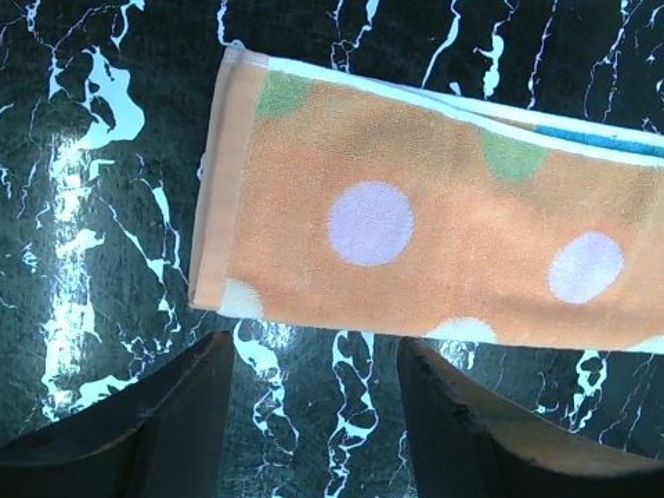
1. depth of the spot at pixel (363, 275)
[A] 1225 mm
[B] 586 mm
[C] 134 mm
[D] 280 mm
[D] 280 mm
2. What is the distance between the camera and the spot at pixel (346, 91)?
[A] 539 mm
[B] 252 mm
[B] 252 mm
3. In three-dimensional space, how far apart are the spot at pixel (609, 329) and the spot at pixel (444, 374)?
[A] 261 mm
[B] 166 mm
[C] 67 mm
[D] 105 mm
[A] 261 mm
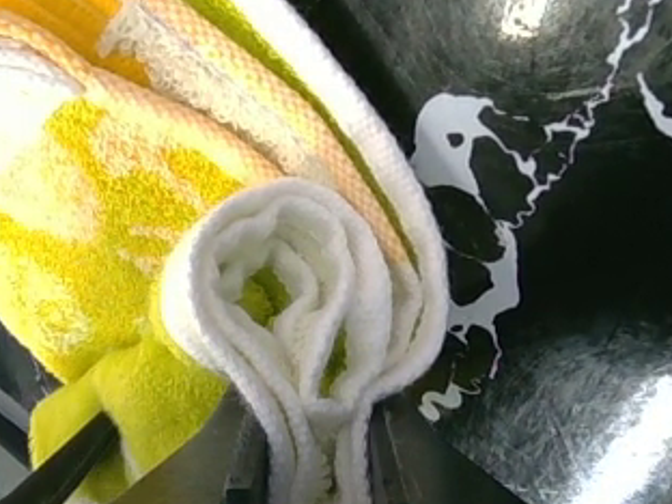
4. depth of the spot at pixel (138, 37)
[A] 393 mm
[B] 182 mm
[C] 267 mm
[D] 124 mm
[D] 124 mm
5. What is the distance between the camera and the spot at pixel (610, 106)?
[A] 374 mm
[B] 197 mm
[C] 104 mm
[C] 104 mm
6. In three-dimensional space, how far apart are the spot at pixel (520, 24) and the spot at pixel (610, 106)? No need to be exact.
15 mm
